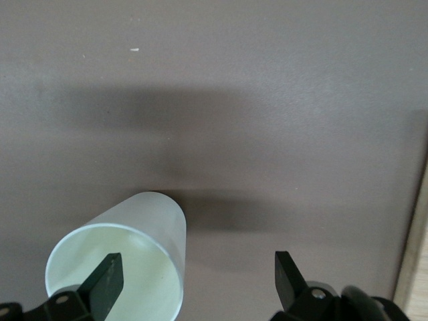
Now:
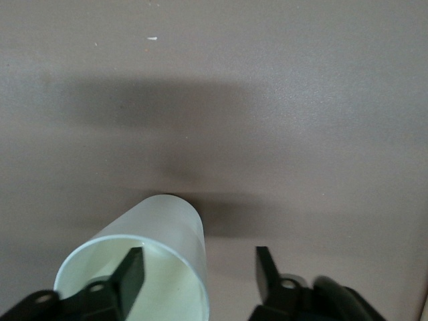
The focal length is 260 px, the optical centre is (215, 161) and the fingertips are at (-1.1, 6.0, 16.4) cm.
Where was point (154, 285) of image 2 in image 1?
[140, 274]
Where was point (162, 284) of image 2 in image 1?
[147, 273]
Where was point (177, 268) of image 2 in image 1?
[161, 259]
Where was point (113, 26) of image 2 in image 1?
[99, 39]
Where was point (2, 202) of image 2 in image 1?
[1, 203]
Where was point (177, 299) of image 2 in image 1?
[160, 287]
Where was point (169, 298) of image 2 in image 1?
[154, 286]
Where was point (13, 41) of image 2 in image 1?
[9, 54]
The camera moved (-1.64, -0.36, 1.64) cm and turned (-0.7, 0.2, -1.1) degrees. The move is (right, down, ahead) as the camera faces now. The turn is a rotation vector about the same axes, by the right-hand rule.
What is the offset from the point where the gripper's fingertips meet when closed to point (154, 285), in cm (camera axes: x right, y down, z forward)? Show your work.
Match in image 1: (140, 274)
Lens distortion: small
With the camera's turn undone = (140, 274) rotated by (0.7, -0.2, 1.1) degrees = (137, 269)
Shift in x = 137 - 154 = -17 px
Pixels from centre = 137 - 215 = -78 px
Depth = (focal length * move right - pixels from centre * move ahead) / shift = (260 * (-1.64) - (-78) * 1.64) / (-17) = (-426.4 - (-127.92)) / (-17) = -298.48 / (-17) = 17.6 cm
Right of the camera = (x - centre x) * depth / focal length = (154 - 215) * 17.6 / 260 = -4.1 cm
Down from the camera = (y - centre y) * depth / focal length = (285 - 161) * 17.6 / 260 = 8.4 cm
From the fingertips = (right, down, depth) - fingertips = (-4.1, 8.4, 17.6) - (-1.1, 6.0, 16.4) = (-3.0, 2.4, 1.2) cm
Would the fingertips close on that exact spot? no
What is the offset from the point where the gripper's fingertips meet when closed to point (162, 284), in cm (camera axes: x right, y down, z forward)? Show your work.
Match in image 1: (147, 273)
Lens distortion: small
With the camera's turn undone = (147, 273) rotated by (0.7, -0.2, 1.1) degrees = (144, 268)
Shift in x = 144 - 162 = -18 px
Pixels from centre = 144 - 215 = -71 px
Depth = (focal length * move right - pixels from centre * move ahead) / shift = (260 * (-1.64) - (-71) * 1.64) / (-18) = (-426.4 - (-116.44)) / (-18) = -309.96 / (-18) = 17.2 cm
Right of the camera = (x - centre x) * depth / focal length = (162 - 215) * 17.2 / 260 = -3.5 cm
Down from the camera = (y - centre y) * depth / focal length = (284 - 161) * 17.2 / 260 = 8.1 cm
From the fingertips = (right, down, depth) - fingertips = (-3.5, 8.1, 17.2) - (-1.1, 6.0, 16.4) = (-2.4, 2.1, 0.8) cm
Would the fingertips close on that exact spot? no
